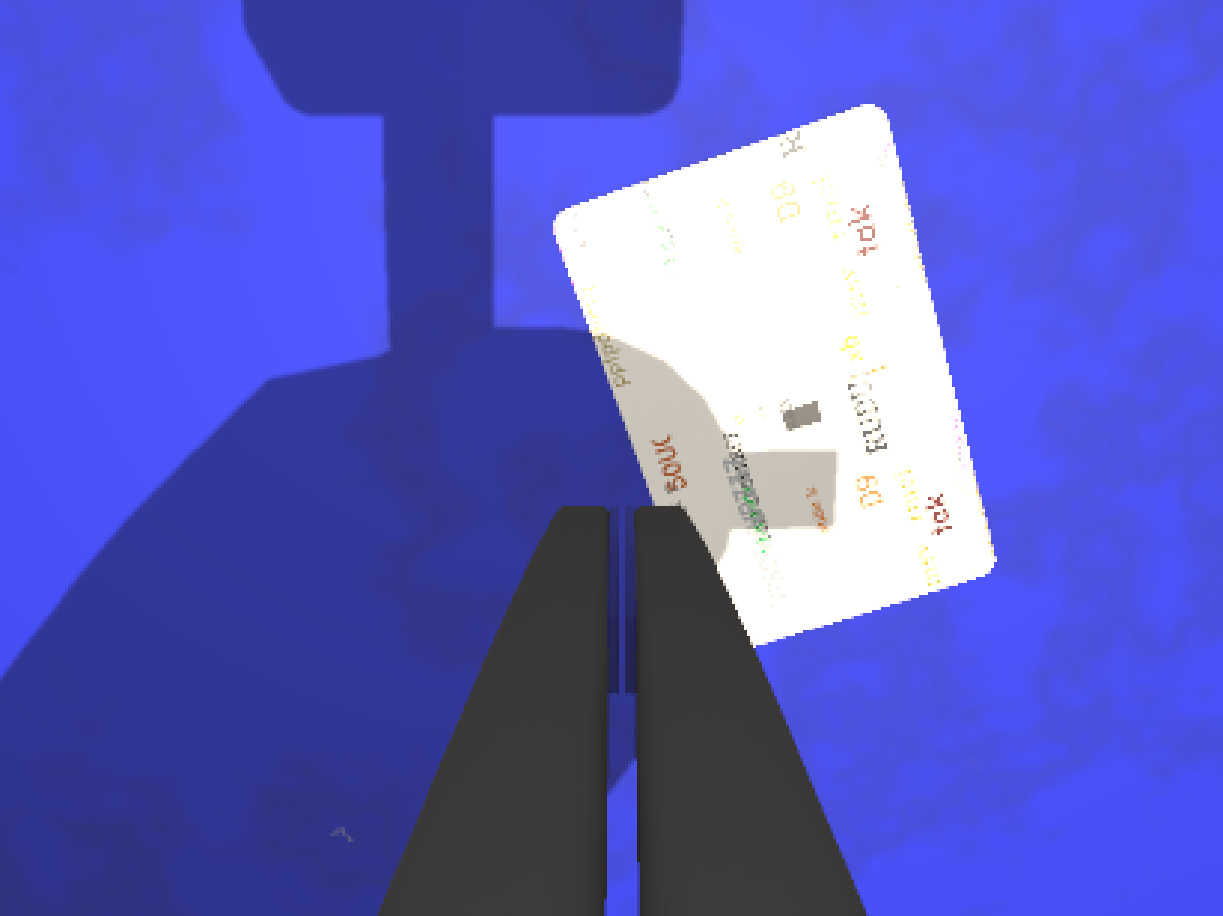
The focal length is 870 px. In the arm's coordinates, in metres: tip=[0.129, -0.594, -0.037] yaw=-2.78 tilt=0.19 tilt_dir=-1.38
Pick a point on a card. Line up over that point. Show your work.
Card: pixel (787, 373)
Going straight down, the gripper lands at: (614, 428)
Gap right in the image ≈ 0.030 m
Gap up in the image ≈ 0.010 m
Image right, in the arm's axes = (cos(yaw), sin(yaw)) = (cos(-2.78), sin(-2.78)) = (-0.935, -0.354)
Image up, in the arm's axes = (-sin(yaw), cos(yaw)) = (0.354, -0.935)
Move = gap right × image right + gap up × image up = 0.030 × (-0.935, -0.354) + 0.010 × (0.354, -0.935) = (-0.025, -0.020) m
Target = tip + move = (0.129, -0.594) + (-0.025, -0.020) = (0.104, -0.614) m
Length of the move = √((-0.025)² + (-0.020)²) = 0.032 m
Lined up before the move (within 0.02 m)? 0.032 ≥ 0.02, so no
